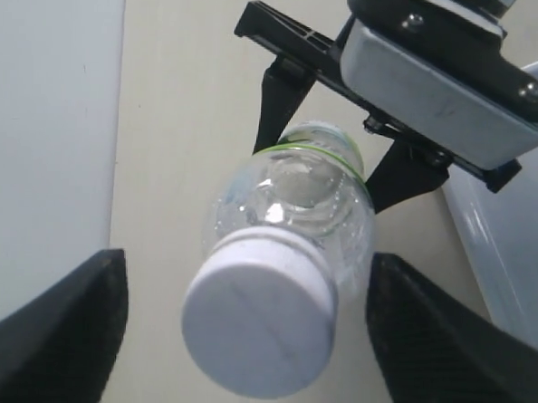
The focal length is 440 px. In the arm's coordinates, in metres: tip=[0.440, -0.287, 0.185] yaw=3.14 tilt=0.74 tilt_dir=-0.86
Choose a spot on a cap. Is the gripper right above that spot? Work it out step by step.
Cap: at (258, 326)
Where the gripper would land: (253, 284)
Offset right in the image ≈ 0.010 m
Offset up in the image ≈ -0.008 m
Image right, in the arm's axes = (cos(yaw), sin(yaw)) = (cos(3.14), sin(3.14)) = (-1.000, 0.002)
Image up, in the arm's axes = (-sin(yaw), cos(yaw)) = (-0.002, -1.000)
Move = offset right × image right + offset up × image up = 0.010 × (-1.000, 0.002) + (-0.008) × (-0.002, -1.000) = (-0.010, 0.008) m
Goal = tip + move = (0.440, -0.287) + (-0.010, 0.008) = (0.430, -0.279) m
Length of the move = √((-0.010)² + 0.008²) = 0.013 m
Lined up (within 0.02 m)? 0.013 < 0.02, so yes
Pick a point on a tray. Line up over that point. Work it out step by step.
Tray: at (503, 240)
Where the gripper would land: (253, 284)
Offset right in the image ≈ 0.054 m
Offset up in the image ≈ 0.014 m
Image right, in the arm's axes = (cos(yaw), sin(yaw)) = (cos(3.14), sin(3.14)) = (-1.000, 0.002)
Image up, in the arm's axes = (-sin(yaw), cos(yaw)) = (-0.002, -1.000)
Move = offset right × image right + offset up × image up = 0.054 × (-1.000, 0.002) + 0.014 × (-0.002, -1.000) = (-0.054, -0.014) m
Goal = tip + move = (0.440, -0.287) + (-0.054, -0.014) = (0.386, -0.301) m
Length of the move = √((-0.054)² + (-0.014)²) = 0.056 m
Already lined up (within 0.02 m)? 0.056 ≥ 0.02, so no
